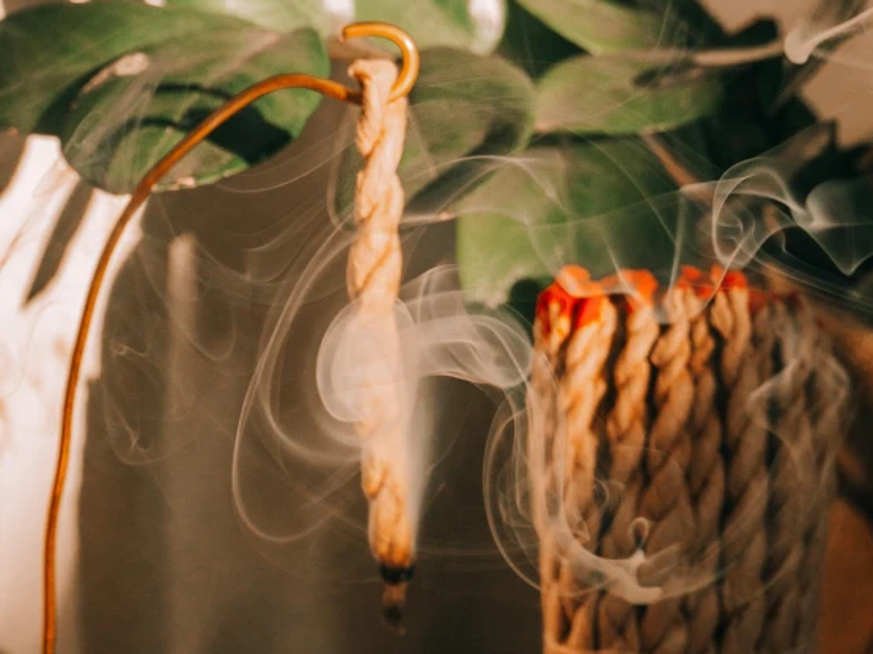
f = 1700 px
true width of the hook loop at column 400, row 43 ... 1 cm
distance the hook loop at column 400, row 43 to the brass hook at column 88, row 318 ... 6 cm
